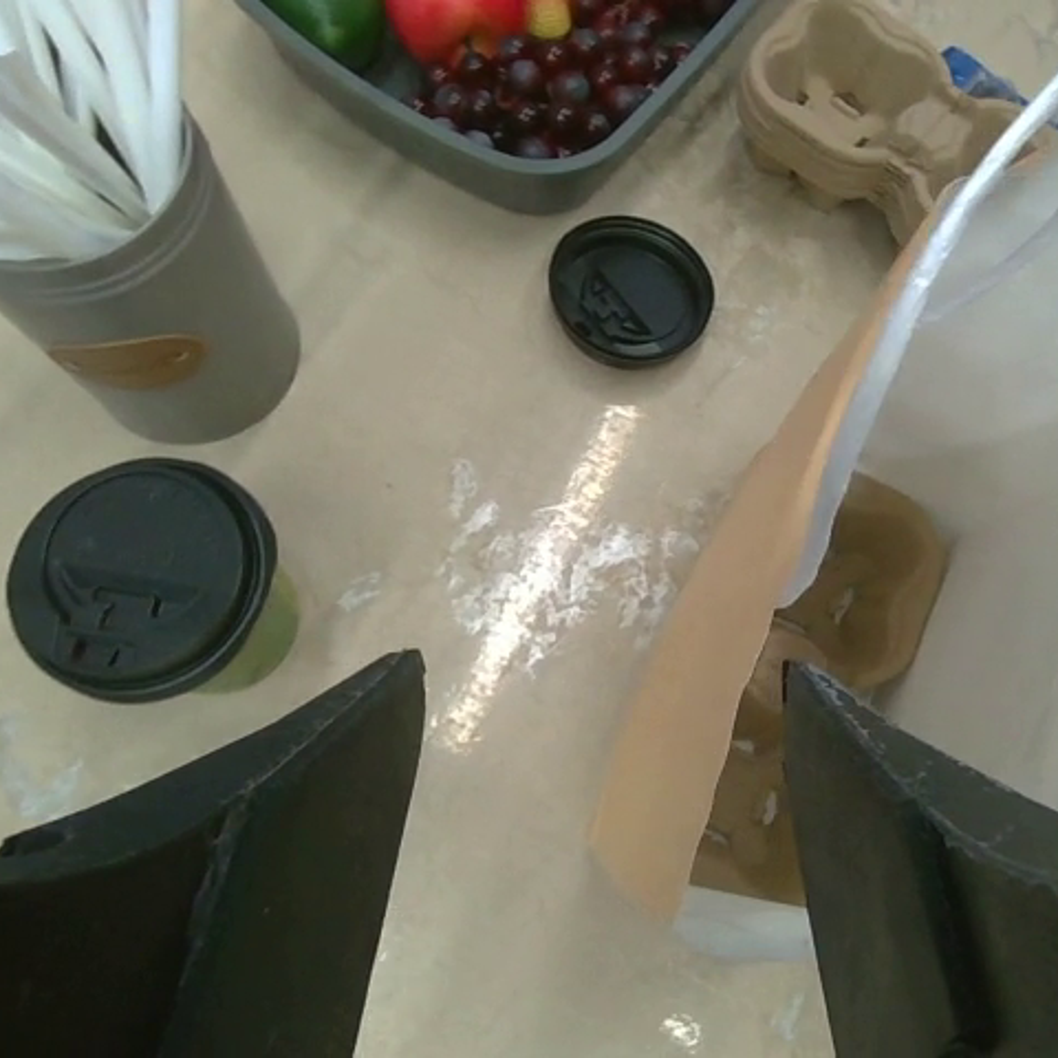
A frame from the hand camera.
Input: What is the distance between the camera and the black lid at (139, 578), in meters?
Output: 0.302 meters
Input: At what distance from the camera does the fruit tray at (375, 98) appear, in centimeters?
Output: 43.6 centimeters
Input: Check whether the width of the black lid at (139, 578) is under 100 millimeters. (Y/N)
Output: Y
